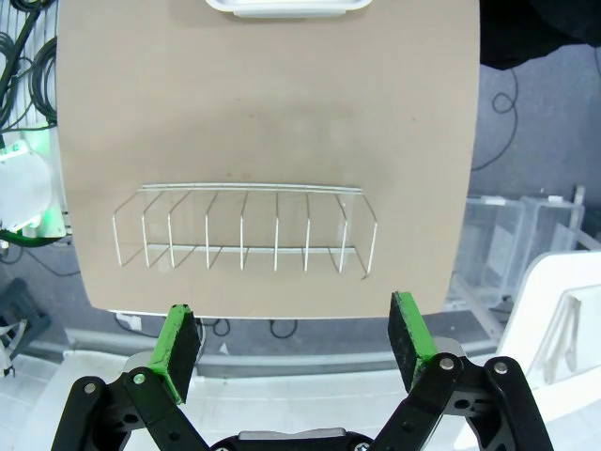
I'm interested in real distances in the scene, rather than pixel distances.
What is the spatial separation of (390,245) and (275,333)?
1.239m

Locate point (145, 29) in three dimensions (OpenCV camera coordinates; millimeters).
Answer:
(-211, -267, 362)

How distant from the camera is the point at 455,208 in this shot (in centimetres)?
45.5

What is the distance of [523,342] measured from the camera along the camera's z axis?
0.597 meters

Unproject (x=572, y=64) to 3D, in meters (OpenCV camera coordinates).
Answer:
(1.244, -0.777, 1.091)

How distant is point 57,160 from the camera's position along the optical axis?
536mm

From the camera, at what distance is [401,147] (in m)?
0.425

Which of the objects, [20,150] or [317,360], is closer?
[20,150]

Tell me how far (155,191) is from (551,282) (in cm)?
72.2

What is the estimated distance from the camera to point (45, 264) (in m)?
1.494

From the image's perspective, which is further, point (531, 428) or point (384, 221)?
point (384, 221)

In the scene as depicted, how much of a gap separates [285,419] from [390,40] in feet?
5.073

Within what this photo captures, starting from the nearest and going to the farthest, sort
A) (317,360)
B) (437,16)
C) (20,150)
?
(437,16), (20,150), (317,360)

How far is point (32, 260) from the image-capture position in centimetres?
148.6

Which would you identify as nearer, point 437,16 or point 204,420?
point 437,16

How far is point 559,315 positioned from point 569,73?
1.243m

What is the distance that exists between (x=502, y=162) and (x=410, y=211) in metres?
1.084

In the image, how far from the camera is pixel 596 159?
1.249m

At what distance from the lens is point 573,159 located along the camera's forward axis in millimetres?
1248

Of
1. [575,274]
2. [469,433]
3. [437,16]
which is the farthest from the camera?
[469,433]

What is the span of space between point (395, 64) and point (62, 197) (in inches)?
25.64

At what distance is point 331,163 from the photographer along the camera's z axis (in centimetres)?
43.2

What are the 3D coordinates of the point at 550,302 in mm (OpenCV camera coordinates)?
(509, 145, 567)
